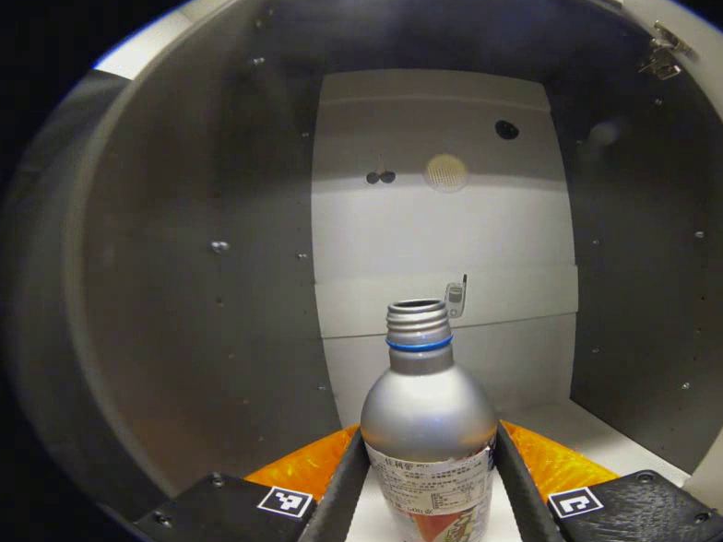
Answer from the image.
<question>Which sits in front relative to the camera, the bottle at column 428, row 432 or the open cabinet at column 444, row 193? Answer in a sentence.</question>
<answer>Pretty sure it's the bottle.</answer>
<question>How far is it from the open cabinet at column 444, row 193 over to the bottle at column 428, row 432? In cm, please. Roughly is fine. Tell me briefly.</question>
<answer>About 32 centimetres.</answer>
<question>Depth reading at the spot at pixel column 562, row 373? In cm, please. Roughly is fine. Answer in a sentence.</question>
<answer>It's roughly 32 centimetres from the lens.</answer>
